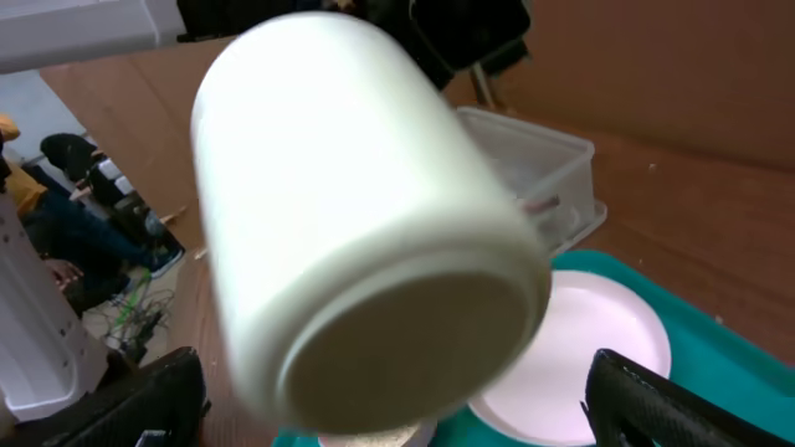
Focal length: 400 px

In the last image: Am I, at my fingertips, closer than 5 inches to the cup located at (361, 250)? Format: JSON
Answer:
{"estimate": true}
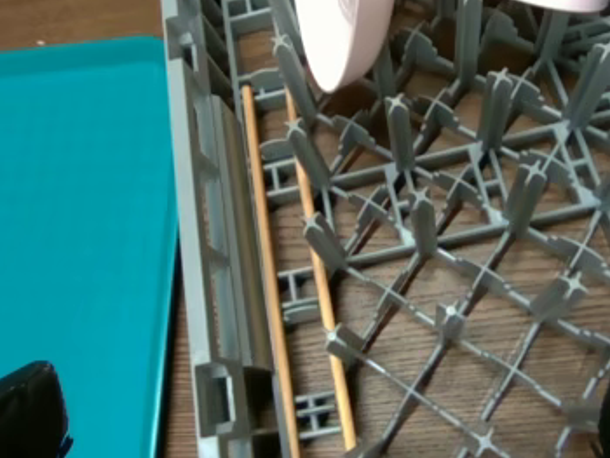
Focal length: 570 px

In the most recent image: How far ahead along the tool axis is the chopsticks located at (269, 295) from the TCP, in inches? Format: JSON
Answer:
{"estimate_in": 8}
